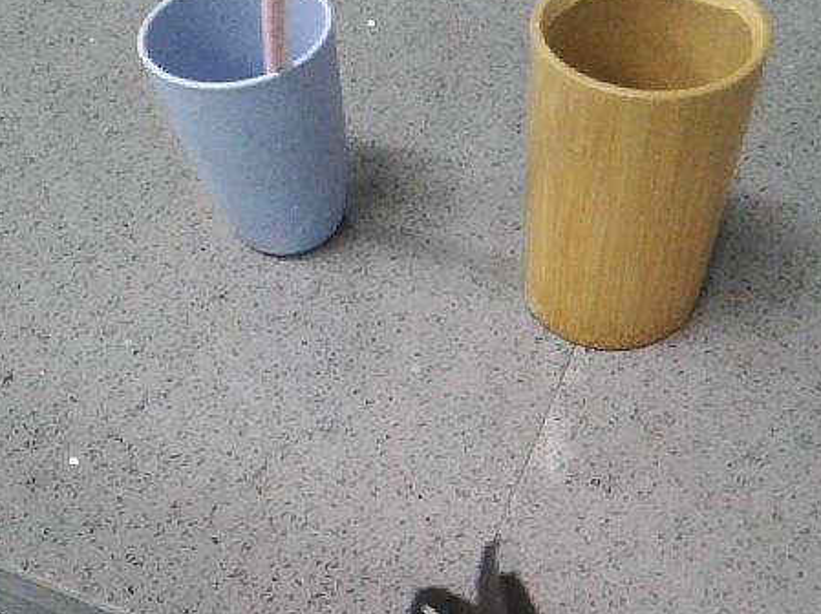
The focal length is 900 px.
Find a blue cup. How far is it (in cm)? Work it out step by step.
Location: (264, 136)
Opposite edges: (175, 129), (340, 109)
Size in pixels = √((340 − 175)² + (129 − 109)²) = 166 px
True size ≈ 6.9 cm
Depth = focal length × true size / size in pixels = 900 × 6.9 / 166 = 37.4 cm
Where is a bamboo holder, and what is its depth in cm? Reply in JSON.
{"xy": [646, 75], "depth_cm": 36.3}
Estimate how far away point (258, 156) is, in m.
0.372
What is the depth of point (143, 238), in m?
0.451
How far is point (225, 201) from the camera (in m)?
0.410
